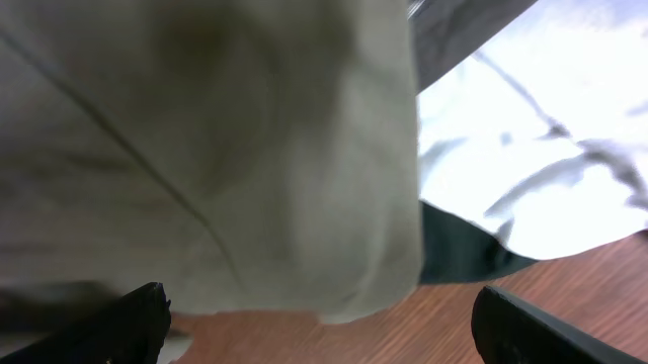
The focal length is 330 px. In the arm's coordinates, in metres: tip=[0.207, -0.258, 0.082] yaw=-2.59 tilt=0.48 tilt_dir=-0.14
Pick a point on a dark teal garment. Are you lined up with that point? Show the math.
Dark teal garment: pixel (469, 258)
Spot straight below the gripper: (362, 250)
Error right in the picture ≈ 0.043 m
Error up in the picture ≈ -0.011 m
Picture right, in the arm's axes = (cos(yaw), sin(yaw)) = (cos(-2.59), sin(-2.59)) = (-0.852, -0.524)
Picture up, in the arm's axes = (-sin(yaw), cos(yaw)) = (0.524, -0.852)
Move = error right · picture right + error up · picture up = 0.043 · (-0.852, -0.524) + (-0.011) · (0.524, -0.852) = (-0.042, -0.013) m
Target = tip + move = (0.207, -0.258) + (-0.042, -0.013) = (0.165, -0.271) m
Distance to move = √((-0.042)² + (-0.013)²) = 0.044 m
Lined up (within 0.02 m)? 0.044 ≥ 0.02, so no
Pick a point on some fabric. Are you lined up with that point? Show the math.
Fabric: pixel (534, 135)
Spot straight below the gripper: (362, 250)
Error right in the picture ≈ 0.063 m
Error up in the picture ≈ 0.048 m
Picture right, in the arm's axes = (cos(yaw), sin(yaw)) = (cos(-2.59), sin(-2.59)) = (-0.852, -0.524)
Picture up, in the arm's axes = (-sin(yaw), cos(yaw)) = (0.524, -0.852)
Move = error right · picture right + error up · picture up = 0.063 · (-0.852, -0.524) + 0.048 · (0.524, -0.852) = (-0.029, -0.074) m
Target = tip + move = (0.207, -0.258) + (-0.029, -0.074) = (0.178, -0.332) m
Distance to move = √((-0.029)² + (-0.074)²) = 0.079 m
Lined up (within 0.02 m)? 0.079 ≥ 0.02, so no
